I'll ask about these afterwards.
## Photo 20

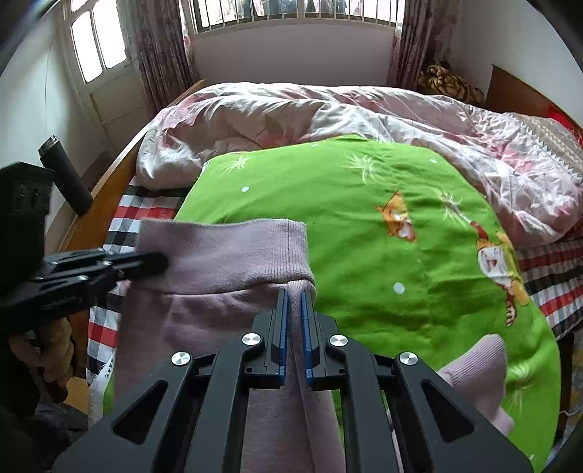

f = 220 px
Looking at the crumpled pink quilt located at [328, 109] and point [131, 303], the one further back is the crumpled pink quilt located at [328, 109].
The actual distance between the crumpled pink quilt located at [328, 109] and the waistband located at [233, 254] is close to 50.5 cm.
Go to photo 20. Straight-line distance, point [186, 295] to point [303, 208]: 14.4 cm.
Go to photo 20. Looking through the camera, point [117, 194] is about 46.2 cm away.
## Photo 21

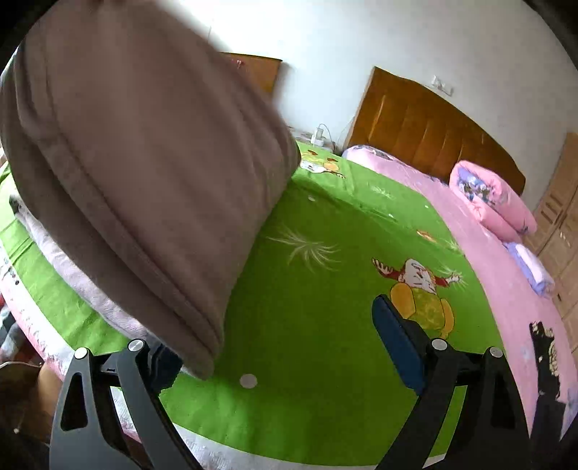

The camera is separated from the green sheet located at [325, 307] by 16.1 cm.
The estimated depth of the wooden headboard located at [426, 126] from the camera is 115.4 cm.
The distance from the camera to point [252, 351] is 12.0 cm.
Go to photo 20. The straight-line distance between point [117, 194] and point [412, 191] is 65.9 cm.
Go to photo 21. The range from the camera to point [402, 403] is 10.8 cm.
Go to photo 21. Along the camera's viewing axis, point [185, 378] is 9.4 cm out.
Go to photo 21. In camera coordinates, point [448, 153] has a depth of 120.0 cm.
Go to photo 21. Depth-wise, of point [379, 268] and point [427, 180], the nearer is point [379, 268].
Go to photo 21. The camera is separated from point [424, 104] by 109.1 cm.
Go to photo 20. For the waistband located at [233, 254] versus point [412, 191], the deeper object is point [412, 191].
